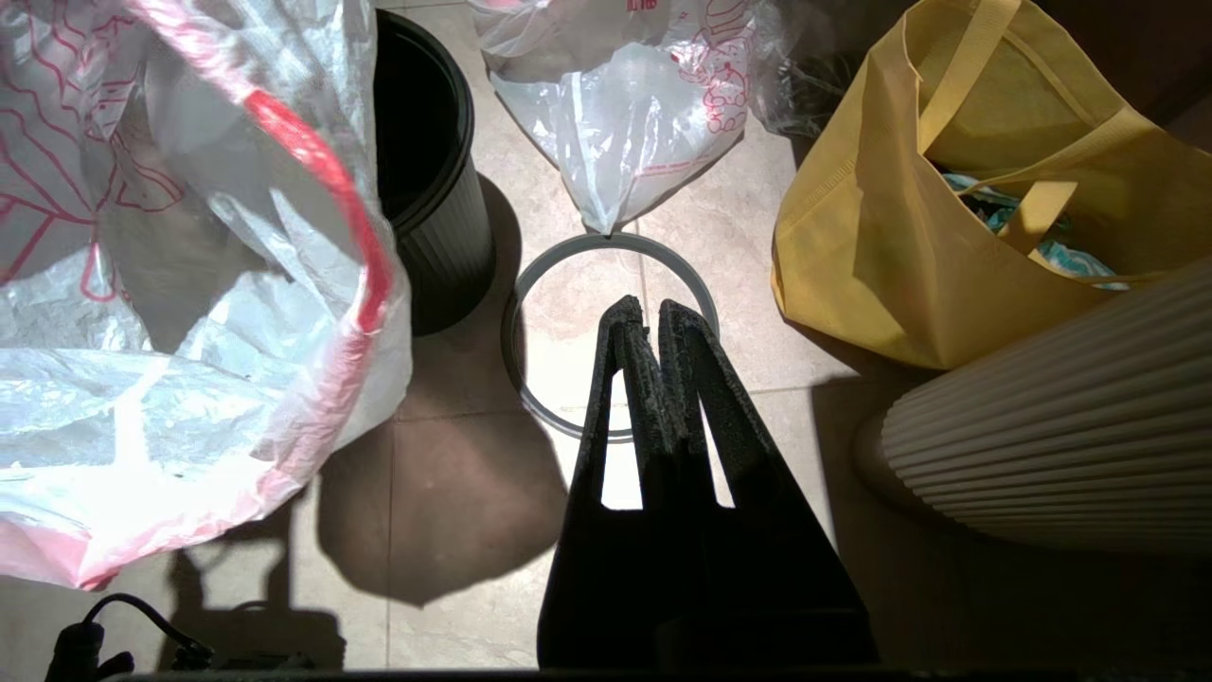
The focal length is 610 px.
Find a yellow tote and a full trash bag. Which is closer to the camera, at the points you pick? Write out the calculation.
Yellow tote: at (947, 208), depth ≈ 41.7 cm
Full trash bag: at (615, 105), depth ≈ 73.9 cm
Depths: 41.7 < 73.9
Answer: yellow tote
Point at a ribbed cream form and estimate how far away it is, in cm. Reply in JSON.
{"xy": [1060, 437], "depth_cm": 38.4}
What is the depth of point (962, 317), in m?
0.490
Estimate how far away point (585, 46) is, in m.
0.751
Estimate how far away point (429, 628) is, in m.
0.620
